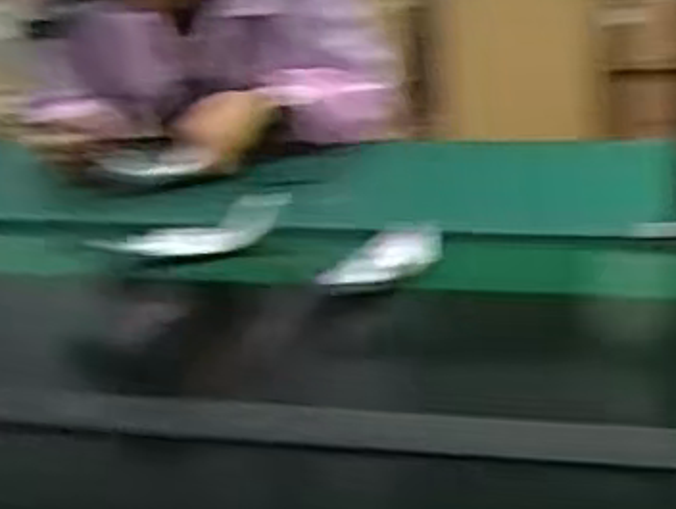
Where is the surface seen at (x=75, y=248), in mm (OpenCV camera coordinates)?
(-297, -6, 1320)

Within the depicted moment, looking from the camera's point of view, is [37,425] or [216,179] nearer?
[37,425]

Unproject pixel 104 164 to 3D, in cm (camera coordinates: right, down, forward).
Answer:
(-27.7, -10.7, 138.1)

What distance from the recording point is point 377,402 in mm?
1561

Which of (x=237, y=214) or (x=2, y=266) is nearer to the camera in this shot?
(x=237, y=214)

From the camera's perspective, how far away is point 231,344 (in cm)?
151.9

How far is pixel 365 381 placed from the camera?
153.8cm

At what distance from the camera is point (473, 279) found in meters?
1.17

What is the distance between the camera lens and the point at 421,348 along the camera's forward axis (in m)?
1.57

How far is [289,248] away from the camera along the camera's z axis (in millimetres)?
1380

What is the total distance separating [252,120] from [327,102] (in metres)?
0.11

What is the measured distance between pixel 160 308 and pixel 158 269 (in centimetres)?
6.6

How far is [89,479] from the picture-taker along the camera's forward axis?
1.17m

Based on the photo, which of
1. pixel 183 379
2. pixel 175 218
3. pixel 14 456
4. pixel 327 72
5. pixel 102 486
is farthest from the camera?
pixel 327 72

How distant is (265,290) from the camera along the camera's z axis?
1.42 metres

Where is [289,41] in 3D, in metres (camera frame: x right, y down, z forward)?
(-0.073, -0.320, 1.719)

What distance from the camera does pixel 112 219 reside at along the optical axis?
4.361 feet

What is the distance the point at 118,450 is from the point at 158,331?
298mm

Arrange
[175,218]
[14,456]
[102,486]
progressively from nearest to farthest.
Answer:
[14,456] → [102,486] → [175,218]

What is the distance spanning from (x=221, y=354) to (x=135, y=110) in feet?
1.33

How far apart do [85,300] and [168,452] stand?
27.5 cm

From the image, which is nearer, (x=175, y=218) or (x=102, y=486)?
(x=102, y=486)

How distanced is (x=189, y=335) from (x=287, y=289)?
15.6cm
